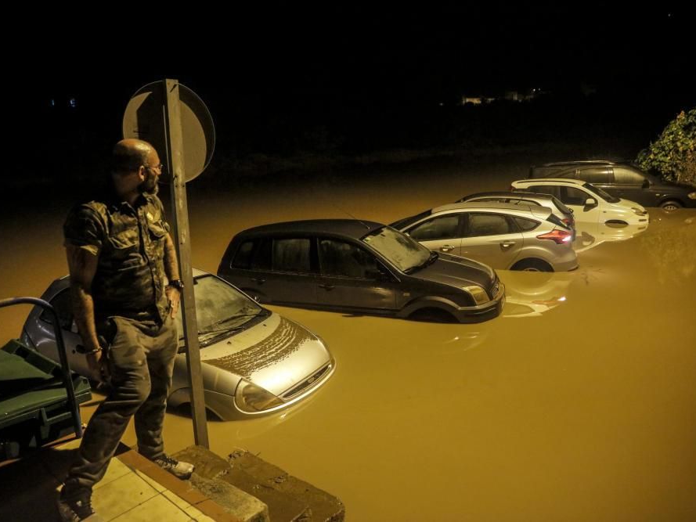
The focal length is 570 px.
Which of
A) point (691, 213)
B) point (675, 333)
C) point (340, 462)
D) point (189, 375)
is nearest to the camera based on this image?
point (189, 375)

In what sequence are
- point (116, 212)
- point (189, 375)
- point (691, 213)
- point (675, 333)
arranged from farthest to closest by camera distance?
1. point (691, 213)
2. point (675, 333)
3. point (189, 375)
4. point (116, 212)

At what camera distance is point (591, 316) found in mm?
8198

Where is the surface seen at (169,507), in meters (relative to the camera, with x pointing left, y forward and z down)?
(0.96, 3.10, 1.33)

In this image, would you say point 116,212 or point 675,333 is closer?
point 116,212

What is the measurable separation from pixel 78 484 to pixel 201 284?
3.62 meters

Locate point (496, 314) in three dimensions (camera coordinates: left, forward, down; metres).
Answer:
(-2.09, 7.97, 0.75)

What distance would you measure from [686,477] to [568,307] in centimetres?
416

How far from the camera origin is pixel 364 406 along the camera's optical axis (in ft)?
19.5

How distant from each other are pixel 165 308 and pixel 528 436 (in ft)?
11.9

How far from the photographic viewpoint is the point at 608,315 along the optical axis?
27.0 ft

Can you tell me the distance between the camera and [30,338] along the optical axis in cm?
659

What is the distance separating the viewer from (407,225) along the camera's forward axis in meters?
10.3

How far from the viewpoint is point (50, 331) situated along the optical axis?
6390 millimetres

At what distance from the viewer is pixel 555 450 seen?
500 centimetres

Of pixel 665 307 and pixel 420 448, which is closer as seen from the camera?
pixel 420 448

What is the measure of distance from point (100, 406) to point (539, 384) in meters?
4.68

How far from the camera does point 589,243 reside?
40.8ft

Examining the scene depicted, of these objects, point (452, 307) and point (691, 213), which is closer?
point (452, 307)

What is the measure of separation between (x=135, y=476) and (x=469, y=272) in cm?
565

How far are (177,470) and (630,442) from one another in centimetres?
391

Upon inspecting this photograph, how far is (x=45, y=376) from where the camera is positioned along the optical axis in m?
3.75

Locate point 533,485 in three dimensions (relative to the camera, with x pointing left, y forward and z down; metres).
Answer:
(-1.50, 4.59, 1.82)
